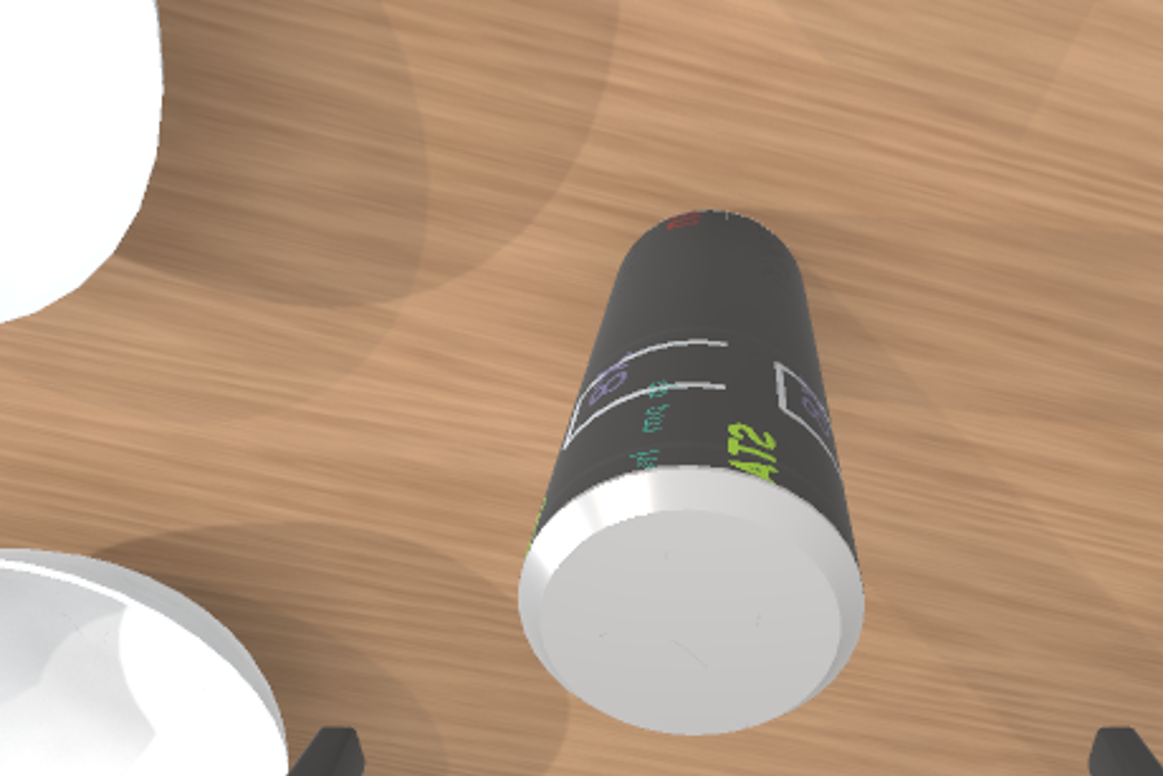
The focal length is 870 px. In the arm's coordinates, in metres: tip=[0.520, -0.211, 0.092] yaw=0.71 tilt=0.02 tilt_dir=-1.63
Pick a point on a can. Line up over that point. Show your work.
Can: at (696, 496)
Going straight down, the gripper lands at: (724, 597)
Error right in the image ≈ -0.003 m
Error up in the image ≈ 0.017 m
Image right, in the arm's axes = (cos(yaw), sin(yaw)) = (cos(0.71), sin(0.71)) = (0.758, 0.652)
Image up, in the arm's axes = (-sin(yaw), cos(yaw)) = (-0.652, 0.758)
Move = error right × image right + error up × image up = -0.003 × (0.758, 0.652) + 0.017 × (-0.652, 0.758) = (-0.013, 0.011) m
New position = tip + move = (0.520, -0.211) + (-0.013, 0.011) = (0.507, -0.200) m
Length of the move = √((-0.013)² + 0.011²) = 0.017 m
Lined up before the move (within 0.02 m)? 0.017 < 0.02, so yes
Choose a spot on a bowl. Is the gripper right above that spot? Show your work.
Bowl: at (79, 709)
Going straight down, the gripper lands at: (724, 597)
Error right in the image ≈ -0.250 m
Error up in the image ≈ -0.169 m
Image right, in the arm's axes = (cos(yaw), sin(yaw)) = (cos(0.71), sin(0.71)) = (0.758, 0.652)
Image up, in the arm's axes = (-sin(yaw), cos(yaw)) = (-0.652, 0.758)
Move = error right × image right + error up × image up = -0.250 × (0.758, 0.652) + (-0.169) × (-0.652, 0.758) = (-0.079, -0.291) m
New position = tip + move = (0.520, -0.211) + (-0.079, -0.291) = (0.441, -0.502) m
Length of the move = √((-0.079)² + (-0.291)²) = 0.302 m
Lined up (within 0.02 m)? 0.302 ≥ 0.02, so no
